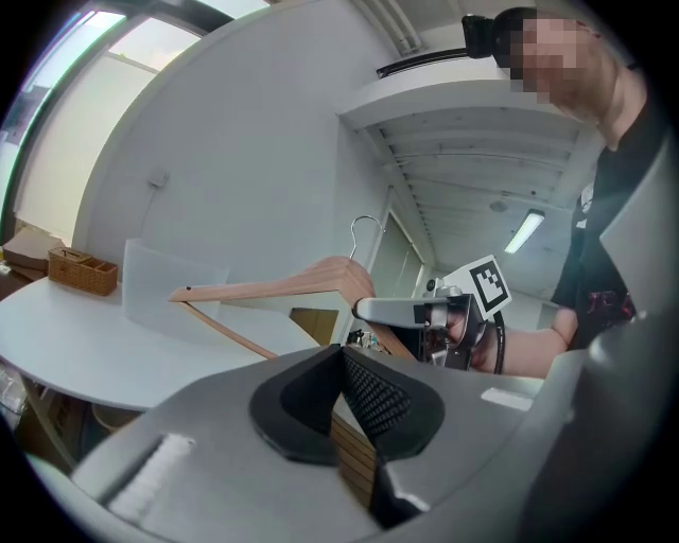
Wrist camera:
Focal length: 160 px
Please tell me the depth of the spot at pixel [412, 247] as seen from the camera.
~3596 mm.
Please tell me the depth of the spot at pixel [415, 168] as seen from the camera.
~1725 mm.
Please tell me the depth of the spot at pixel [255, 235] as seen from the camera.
~928 mm.
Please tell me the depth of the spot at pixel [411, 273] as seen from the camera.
~3963 mm.
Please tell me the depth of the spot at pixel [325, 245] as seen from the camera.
~1388 mm.
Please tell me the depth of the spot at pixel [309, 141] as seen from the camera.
~997 mm.
